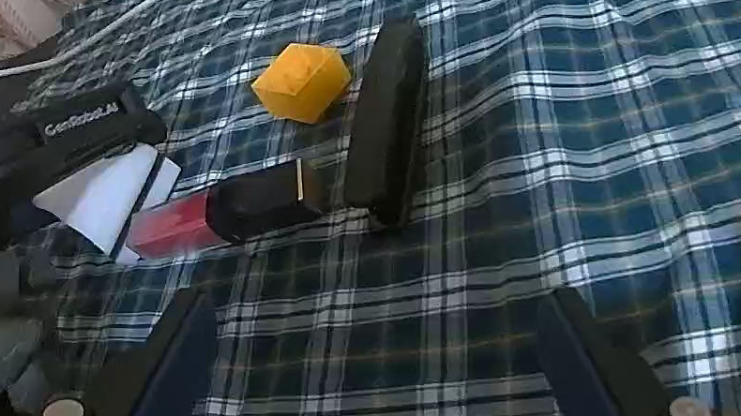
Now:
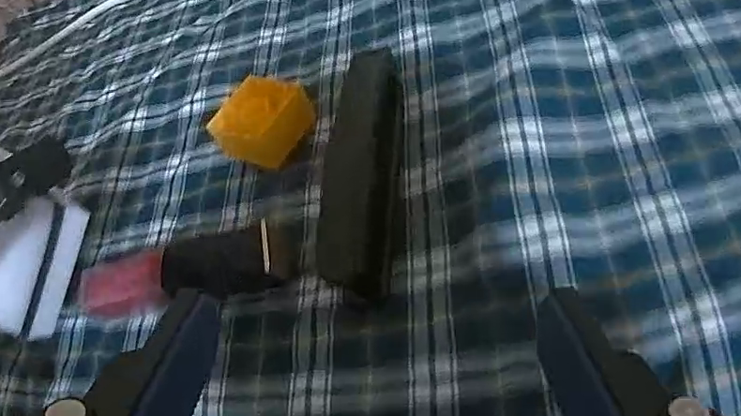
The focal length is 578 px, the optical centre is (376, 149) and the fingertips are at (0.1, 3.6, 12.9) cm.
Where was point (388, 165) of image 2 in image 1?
[412, 115]
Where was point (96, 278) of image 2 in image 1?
[145, 222]
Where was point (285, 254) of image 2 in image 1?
[317, 192]
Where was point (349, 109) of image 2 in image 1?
[377, 68]
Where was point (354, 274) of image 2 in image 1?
[378, 196]
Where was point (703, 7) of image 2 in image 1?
out of view
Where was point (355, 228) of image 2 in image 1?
[380, 163]
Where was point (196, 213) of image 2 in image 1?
[240, 164]
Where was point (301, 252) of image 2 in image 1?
[331, 192]
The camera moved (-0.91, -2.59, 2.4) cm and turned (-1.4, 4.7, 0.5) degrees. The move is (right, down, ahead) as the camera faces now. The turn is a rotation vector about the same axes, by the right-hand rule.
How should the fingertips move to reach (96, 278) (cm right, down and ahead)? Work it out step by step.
Match in image 1: (145, 222)
Lens distortion: too large to triangulate
Depth ≈ 21.1 cm
Right of the camera ≈ -11.4 cm
Down from the camera ≈ 5.3 cm
From the fingertips = (right, down, depth) − fingertips = (-11.4, 5.3, 21.1) − (0.1, 3.6, 12.9) = (-11.5, 1.7, 8.2) cm
Between the fingers? no
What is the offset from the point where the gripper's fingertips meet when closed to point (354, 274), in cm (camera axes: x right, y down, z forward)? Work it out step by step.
Match in image 1: (378, 196)
Lens distortion: small
Corrected for the turn = (378, 196) rotated by (1.4, -4.7, -0.5) degrees = (331, 182)
Parallax in y = 182 − 274 = -92 px
Pixels from centre = 182 − 149 = 33 px
Depth = (focal length × move down − pixels from centre × move ahead) / parallax = (578 × (-2.59) − 33 × 2.4) / (-92) = (-1497.02 − 79.2) / (-92) = -1576.22 / (-92) = 17.1 cm
Right of the camera = (x − centre x) × depth / focal length = (354 − 376) × 17.1 / 578 = -0.7 cm
Down from the camera = (y − centre y) × depth / focal length = (274 − 149) × 17.1 / 578 = 3.7 cm
From the fingertips = (right, down, depth) − fingertips = (-0.7, 3.7, 17.1) − (0.1, 3.6, 12.9) = (-0.8, 0.1, 4.2) cm
Between the fingers? no
